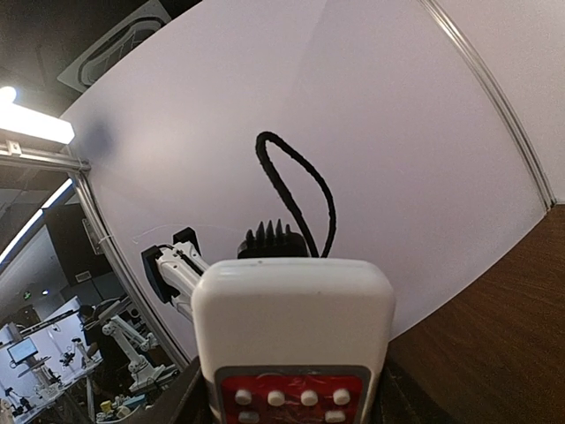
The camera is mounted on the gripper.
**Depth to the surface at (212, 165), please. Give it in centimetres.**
~65 centimeters

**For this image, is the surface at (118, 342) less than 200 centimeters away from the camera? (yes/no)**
Yes

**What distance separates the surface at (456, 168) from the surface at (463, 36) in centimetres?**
~36 centimeters

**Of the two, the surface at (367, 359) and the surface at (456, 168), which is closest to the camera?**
The surface at (367, 359)

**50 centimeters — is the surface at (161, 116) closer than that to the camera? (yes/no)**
No

